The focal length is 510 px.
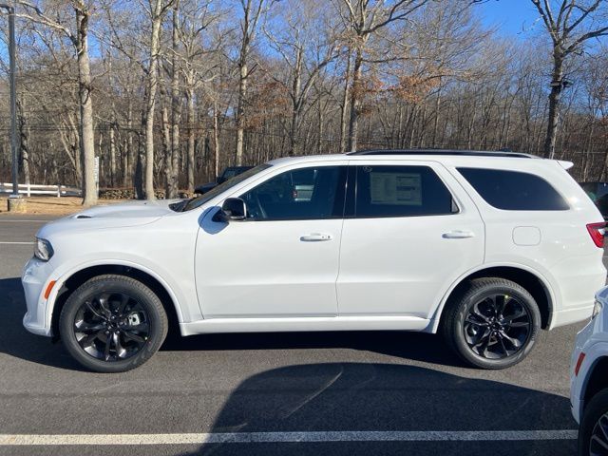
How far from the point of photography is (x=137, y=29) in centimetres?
2498

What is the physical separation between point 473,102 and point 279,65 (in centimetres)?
2299

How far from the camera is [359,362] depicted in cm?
440

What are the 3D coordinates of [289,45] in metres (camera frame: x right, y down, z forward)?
(-0.97, -12.11, 33.53)

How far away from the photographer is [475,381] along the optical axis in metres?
4.08

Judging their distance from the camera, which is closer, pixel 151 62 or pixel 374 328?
pixel 374 328

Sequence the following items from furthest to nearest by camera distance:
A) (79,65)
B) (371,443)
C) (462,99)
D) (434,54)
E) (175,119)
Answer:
(462,99) → (175,119) → (434,54) → (79,65) → (371,443)

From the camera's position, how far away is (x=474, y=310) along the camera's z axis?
4.29 meters

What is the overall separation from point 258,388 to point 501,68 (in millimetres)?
37459

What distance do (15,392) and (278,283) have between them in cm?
210

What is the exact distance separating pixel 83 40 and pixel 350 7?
12.5 metres

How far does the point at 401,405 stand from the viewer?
3639 mm

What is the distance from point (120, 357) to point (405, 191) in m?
2.74

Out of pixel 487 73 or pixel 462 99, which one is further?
pixel 462 99

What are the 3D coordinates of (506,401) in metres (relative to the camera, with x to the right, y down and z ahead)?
(1.49, 1.28, 3.73)

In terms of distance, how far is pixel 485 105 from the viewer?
168 feet

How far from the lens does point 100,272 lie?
13.6 feet

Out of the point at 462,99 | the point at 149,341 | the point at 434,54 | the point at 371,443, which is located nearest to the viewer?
the point at 371,443

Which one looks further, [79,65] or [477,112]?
[477,112]

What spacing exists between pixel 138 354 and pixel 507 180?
3.47 metres

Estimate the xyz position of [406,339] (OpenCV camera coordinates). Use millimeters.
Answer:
(1015, 1109, 5031)

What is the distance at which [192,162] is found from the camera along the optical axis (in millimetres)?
40344

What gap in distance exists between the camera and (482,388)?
3.96 m
